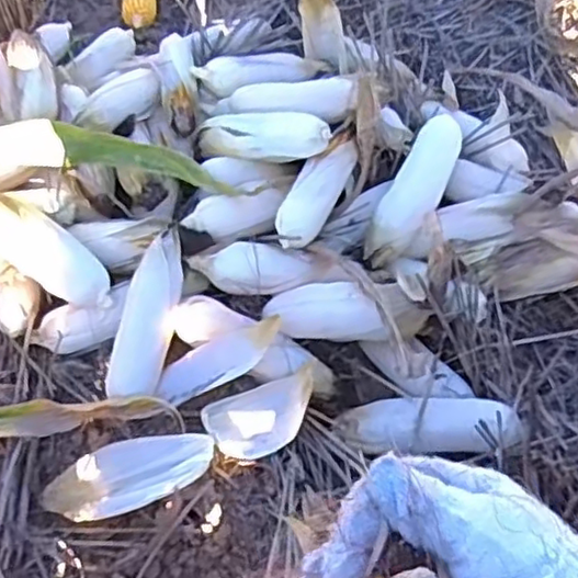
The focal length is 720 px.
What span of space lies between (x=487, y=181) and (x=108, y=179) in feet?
1.662

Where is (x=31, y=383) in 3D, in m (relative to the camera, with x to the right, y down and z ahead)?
(-0.303, 0.110, 0.857)

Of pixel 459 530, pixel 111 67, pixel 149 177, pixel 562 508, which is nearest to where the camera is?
pixel 459 530

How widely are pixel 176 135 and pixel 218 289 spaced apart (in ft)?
0.840

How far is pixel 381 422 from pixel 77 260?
0.402m

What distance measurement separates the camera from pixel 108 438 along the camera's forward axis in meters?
0.846

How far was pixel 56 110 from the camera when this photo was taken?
37.70 inches

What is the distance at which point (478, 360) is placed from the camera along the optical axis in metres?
0.843

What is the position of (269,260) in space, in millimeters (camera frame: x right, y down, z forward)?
(-24, -35, 873)

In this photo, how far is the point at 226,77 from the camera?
40.22 inches

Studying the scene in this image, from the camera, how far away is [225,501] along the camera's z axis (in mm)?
798

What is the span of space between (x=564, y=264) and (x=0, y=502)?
2.323ft

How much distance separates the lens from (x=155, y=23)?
121.6 cm

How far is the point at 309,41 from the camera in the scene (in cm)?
110.3

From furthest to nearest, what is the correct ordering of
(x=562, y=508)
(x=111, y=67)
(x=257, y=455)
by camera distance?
(x=111, y=67), (x=257, y=455), (x=562, y=508)

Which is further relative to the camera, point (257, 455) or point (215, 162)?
point (215, 162)

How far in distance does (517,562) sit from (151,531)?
54.1cm

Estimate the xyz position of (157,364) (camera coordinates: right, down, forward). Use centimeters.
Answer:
(-15.2, 8.7, 84.3)

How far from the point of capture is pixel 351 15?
3.862 ft

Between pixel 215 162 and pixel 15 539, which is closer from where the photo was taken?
pixel 15 539

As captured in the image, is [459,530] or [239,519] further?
[239,519]

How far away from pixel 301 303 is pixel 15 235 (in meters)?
0.346

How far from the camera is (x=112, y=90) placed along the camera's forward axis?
0.974 metres
